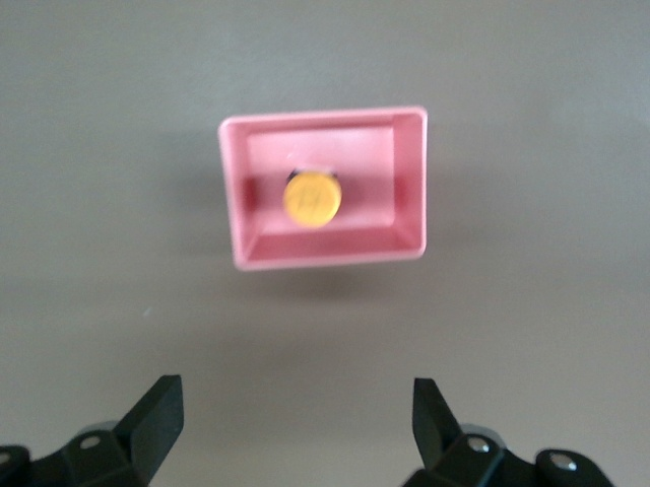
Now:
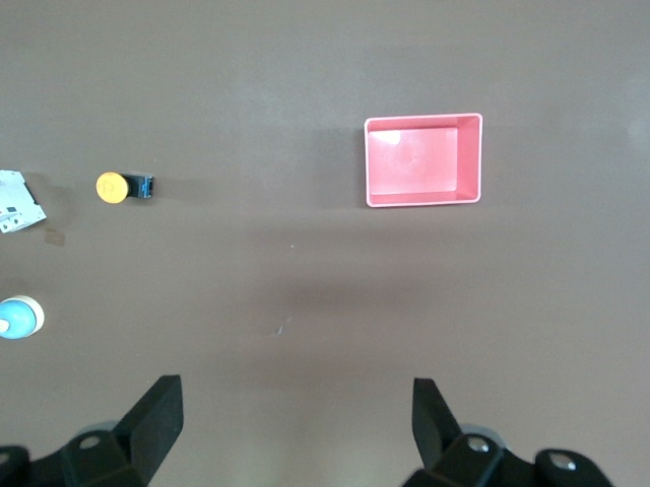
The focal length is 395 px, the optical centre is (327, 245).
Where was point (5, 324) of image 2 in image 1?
out of view
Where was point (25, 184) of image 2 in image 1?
out of view
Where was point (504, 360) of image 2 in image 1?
hidden
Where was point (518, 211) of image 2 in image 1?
[487, 252]
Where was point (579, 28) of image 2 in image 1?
out of view
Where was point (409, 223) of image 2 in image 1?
[324, 274]
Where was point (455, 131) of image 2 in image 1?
[390, 132]
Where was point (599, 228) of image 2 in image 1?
[603, 274]
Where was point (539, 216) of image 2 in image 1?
[518, 259]
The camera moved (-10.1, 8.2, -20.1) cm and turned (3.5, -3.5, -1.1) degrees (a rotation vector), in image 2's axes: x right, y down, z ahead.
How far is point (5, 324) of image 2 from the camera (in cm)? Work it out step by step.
In image 1: out of view, so can't triangulate
Depth by eye ≈ 54.9 cm
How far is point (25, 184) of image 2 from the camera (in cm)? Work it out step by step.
In image 1: out of view, so can't triangulate
Depth by eye ≈ 56.3 cm
